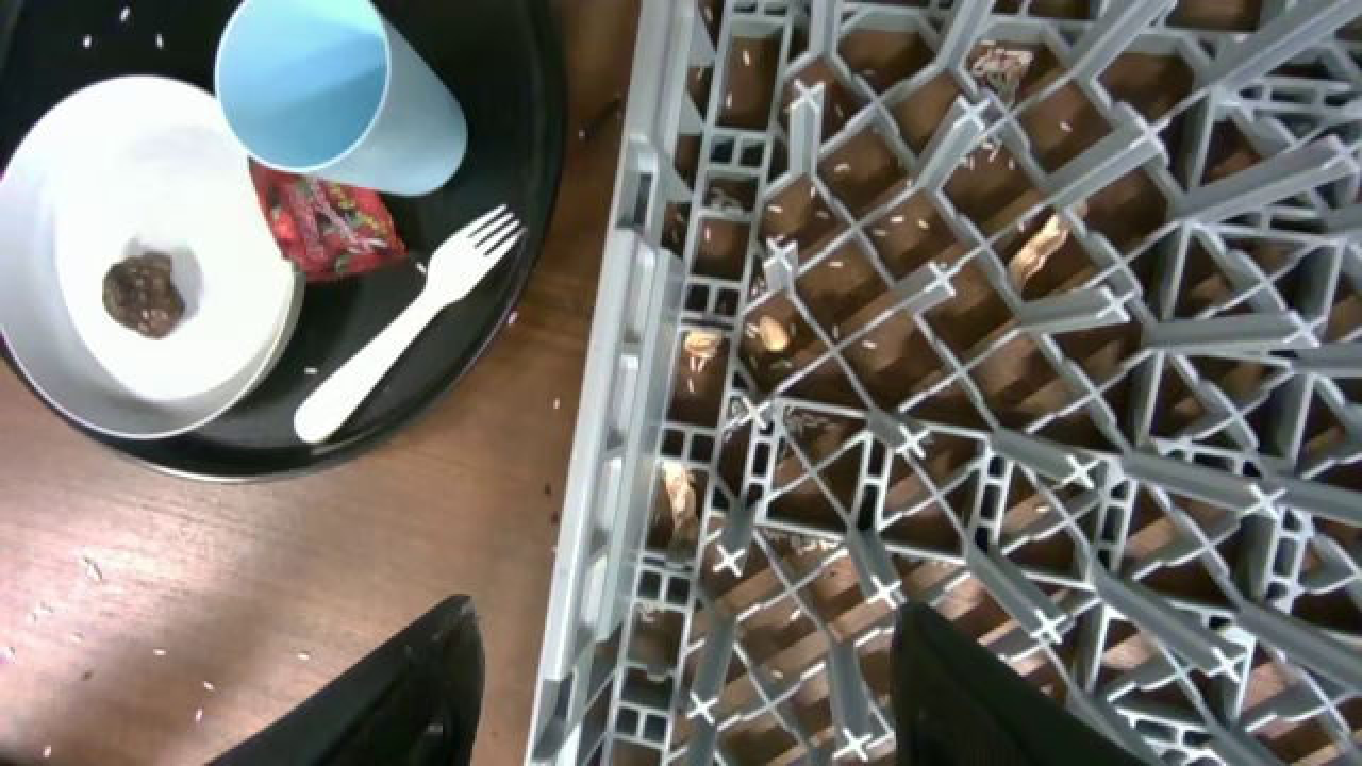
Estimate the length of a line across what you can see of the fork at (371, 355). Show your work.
Real span ≈ 16.1 cm
Opposite edges: (296, 433), (509, 213)
Apparent span = √((509 - 296)² + (433 - 213)²) = 306 px
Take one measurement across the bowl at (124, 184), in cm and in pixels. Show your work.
Real span ≈ 18.7 cm
Opposite edges: (61, 100), (201, 425)
Apparent span = √((201 - 61)² + (425 - 100)²) = 354 px
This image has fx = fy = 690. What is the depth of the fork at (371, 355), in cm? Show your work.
Distance = focal length × real span / apparent span = 690 × 16.1 / 306 = 36.3 cm
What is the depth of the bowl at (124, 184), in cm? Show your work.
Distance = focal length × real span / apparent span = 690 × 18.7 / 354 = 36.4 cm
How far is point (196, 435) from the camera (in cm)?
37.3
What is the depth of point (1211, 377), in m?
0.286
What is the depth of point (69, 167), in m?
0.375
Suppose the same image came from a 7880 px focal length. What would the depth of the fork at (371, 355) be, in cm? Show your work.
Distance = focal length × real span / apparent span = 7880 × 16.1 / 306 = 414.6 cm
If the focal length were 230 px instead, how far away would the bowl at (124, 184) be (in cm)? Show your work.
Distance = focal length × real span / apparent span = 230 × 18.7 / 354 = 12.1 cm
